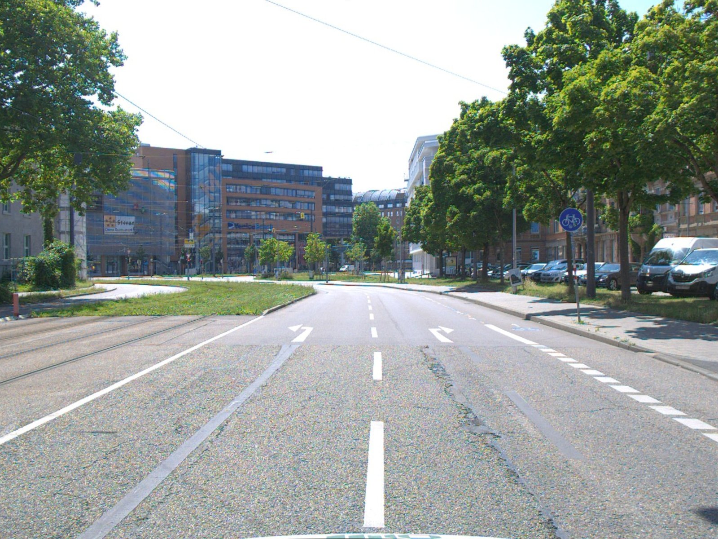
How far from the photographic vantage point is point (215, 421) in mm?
7000

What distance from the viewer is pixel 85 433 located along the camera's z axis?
6.54m

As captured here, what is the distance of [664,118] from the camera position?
1645cm

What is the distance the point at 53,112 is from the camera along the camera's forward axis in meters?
31.1

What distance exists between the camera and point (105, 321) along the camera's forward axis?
2035 cm

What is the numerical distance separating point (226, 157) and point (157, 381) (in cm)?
1986

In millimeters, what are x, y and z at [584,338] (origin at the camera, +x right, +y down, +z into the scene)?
(5042, 1478, 16286)

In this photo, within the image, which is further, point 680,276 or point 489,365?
point 680,276

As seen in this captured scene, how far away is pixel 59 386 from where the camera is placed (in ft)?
30.1

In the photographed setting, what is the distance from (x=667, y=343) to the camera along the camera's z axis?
14.2m

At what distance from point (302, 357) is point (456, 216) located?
36693 mm

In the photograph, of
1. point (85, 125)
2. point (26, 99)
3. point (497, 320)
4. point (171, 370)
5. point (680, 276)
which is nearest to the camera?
point (171, 370)

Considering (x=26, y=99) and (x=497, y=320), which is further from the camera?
(x=26, y=99)

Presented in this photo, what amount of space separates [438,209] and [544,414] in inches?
1741

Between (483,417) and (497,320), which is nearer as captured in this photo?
(483,417)

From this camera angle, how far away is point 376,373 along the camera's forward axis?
34.0ft

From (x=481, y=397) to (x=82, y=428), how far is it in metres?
4.40

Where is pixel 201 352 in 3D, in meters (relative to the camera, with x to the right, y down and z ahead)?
(-2.79, 1.40, 12.80)

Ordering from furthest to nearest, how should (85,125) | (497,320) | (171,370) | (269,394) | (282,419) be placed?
(85,125)
(497,320)
(171,370)
(269,394)
(282,419)

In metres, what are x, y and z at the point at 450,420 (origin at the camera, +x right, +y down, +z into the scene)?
(0.90, 1.42, 7.18)

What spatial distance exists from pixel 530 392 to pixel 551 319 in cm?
1253

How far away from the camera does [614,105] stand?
17229 mm

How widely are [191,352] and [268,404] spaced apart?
201 inches
